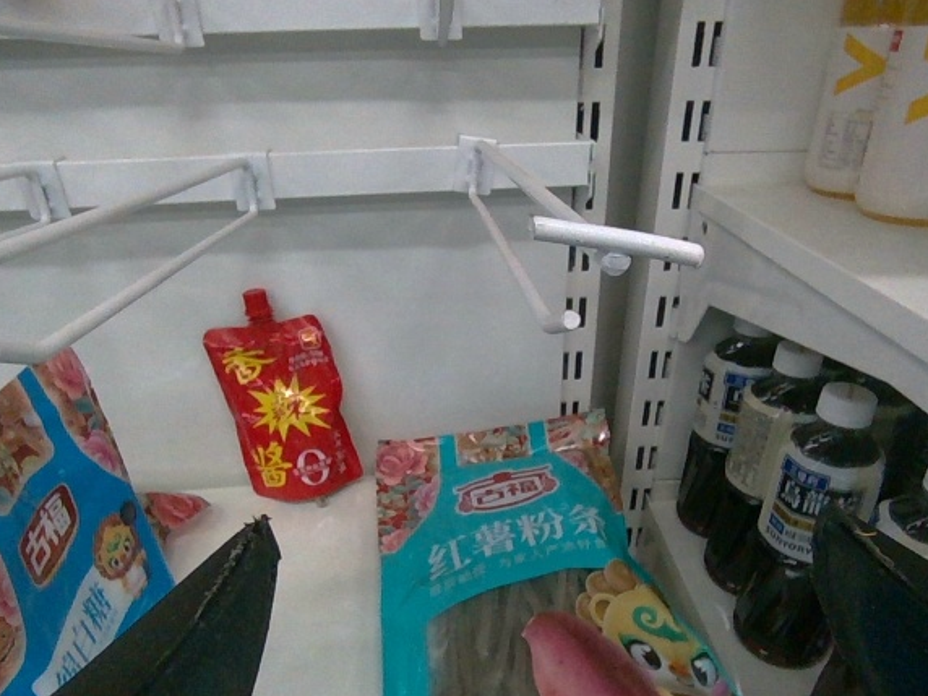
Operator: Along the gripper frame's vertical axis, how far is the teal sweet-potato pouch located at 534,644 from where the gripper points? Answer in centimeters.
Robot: Down 22.7 cm
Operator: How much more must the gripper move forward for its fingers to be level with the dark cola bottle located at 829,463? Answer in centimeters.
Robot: About 23.4 cm
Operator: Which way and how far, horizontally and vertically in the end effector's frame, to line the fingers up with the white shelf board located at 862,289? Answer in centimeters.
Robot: Right 16.7 cm, down 3.5 cm
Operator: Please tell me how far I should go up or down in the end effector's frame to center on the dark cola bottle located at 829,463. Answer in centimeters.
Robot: Down 15.6 cm
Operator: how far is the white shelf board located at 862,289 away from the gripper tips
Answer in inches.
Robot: About 10.5 in
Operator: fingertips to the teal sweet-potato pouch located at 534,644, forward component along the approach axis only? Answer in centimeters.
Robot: About 16.4 cm
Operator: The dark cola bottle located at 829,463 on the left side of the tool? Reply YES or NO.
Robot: NO
